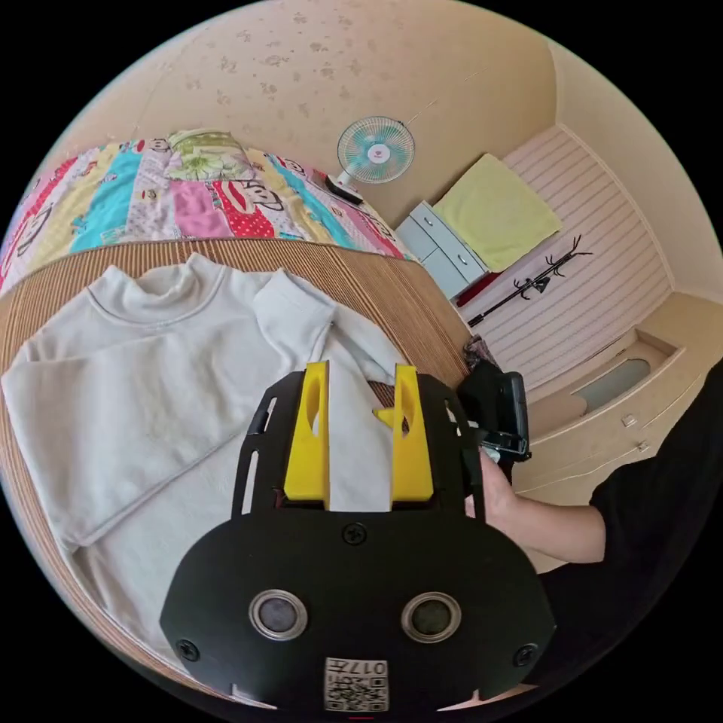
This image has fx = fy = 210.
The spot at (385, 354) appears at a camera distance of 39.3 centimeters.
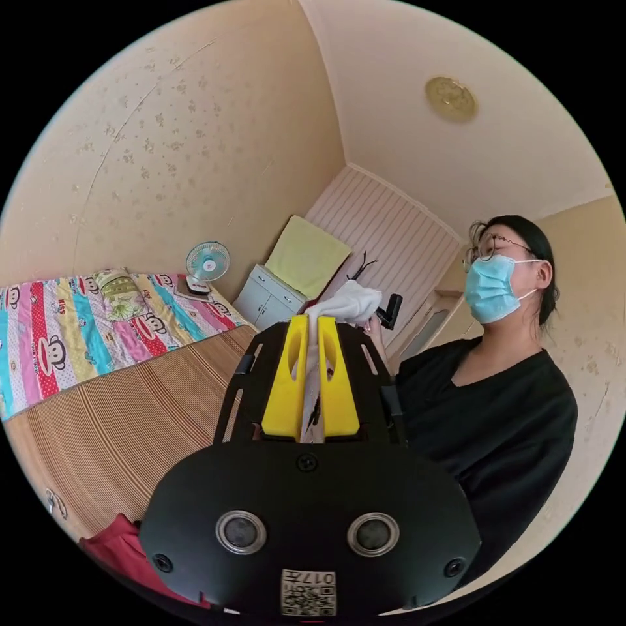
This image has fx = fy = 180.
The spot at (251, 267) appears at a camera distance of 261.2 centimeters.
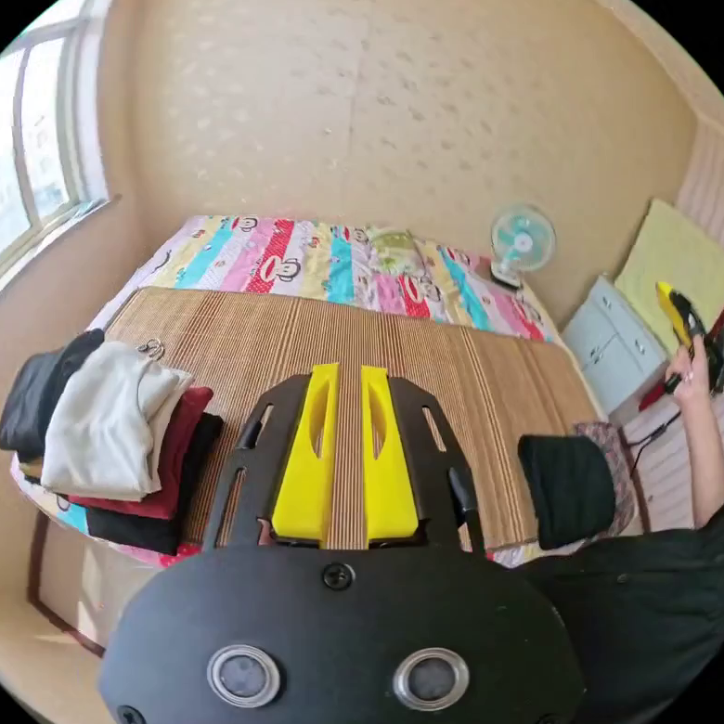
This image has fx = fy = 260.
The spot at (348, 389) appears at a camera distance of 78.4 centimeters.
